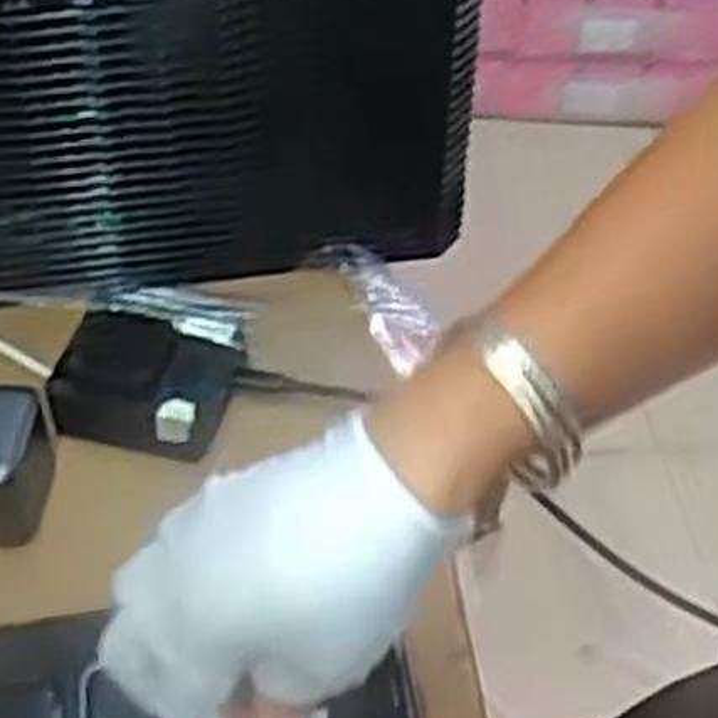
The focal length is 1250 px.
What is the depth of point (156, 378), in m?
0.573
